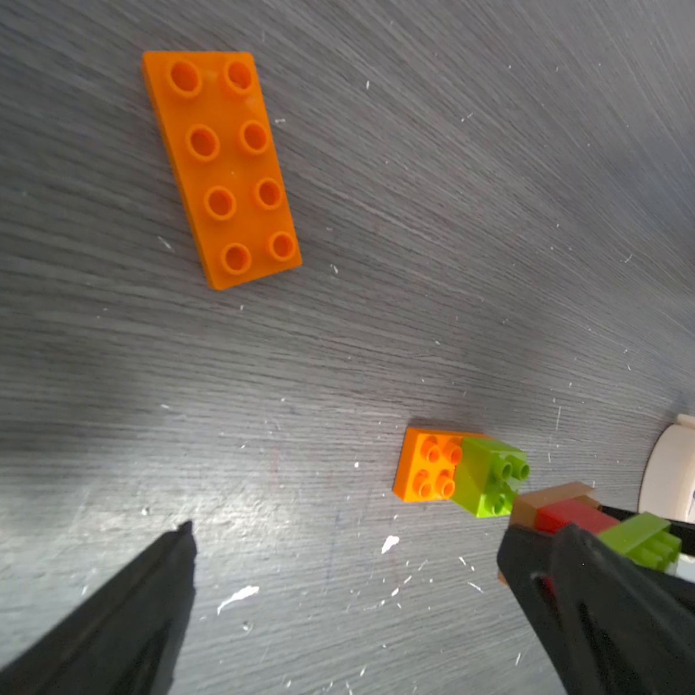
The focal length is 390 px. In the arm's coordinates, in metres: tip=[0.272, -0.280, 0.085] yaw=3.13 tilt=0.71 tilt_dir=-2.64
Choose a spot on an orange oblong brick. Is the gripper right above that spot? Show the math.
Orange oblong brick: pixel (205, 88)
Where the gripper would land: (260, 454)
Error right in the picture ~ -0.016 m
Error up in the picture ~ 0.114 m
Picture right, in the arm's axes = (cos(yaw), sin(yaw)) = (cos(3.13), sin(3.13)) = (-1.000, 0.012)
Picture up, in the arm's axes = (-sin(yaw), cos(yaw)) = (-0.012, -1.000)
Move = error right * picture right + error up * picture up = -0.016 * (-1.000, 0.012) + 0.114 * (-0.012, -1.000) = (0.015, -0.114) m
Target = tip + move = (0.272, -0.280) + (0.015, -0.114) = (0.287, -0.394) m
Distance to move = sqrt(0.015**2 + (-0.114)**2) = 0.115 m
Lined up (within 0.02 m)? 0.115 >= 0.02, so no
